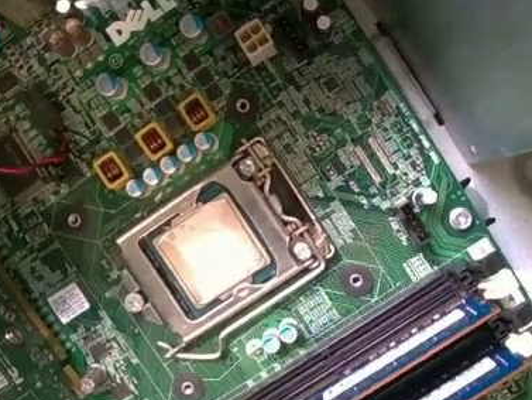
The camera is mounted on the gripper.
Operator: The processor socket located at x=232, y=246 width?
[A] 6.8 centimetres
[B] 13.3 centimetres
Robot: A
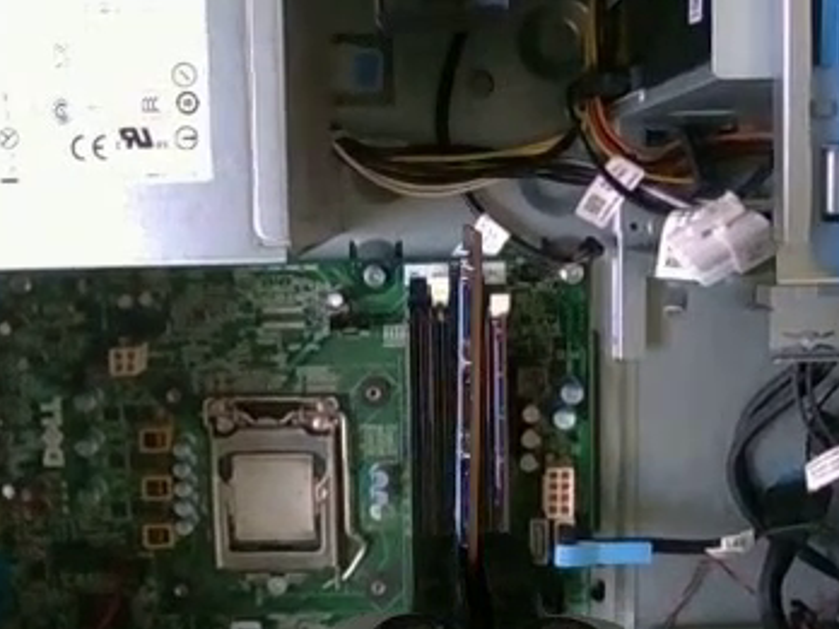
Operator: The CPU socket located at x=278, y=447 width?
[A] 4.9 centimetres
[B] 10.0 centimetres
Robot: A
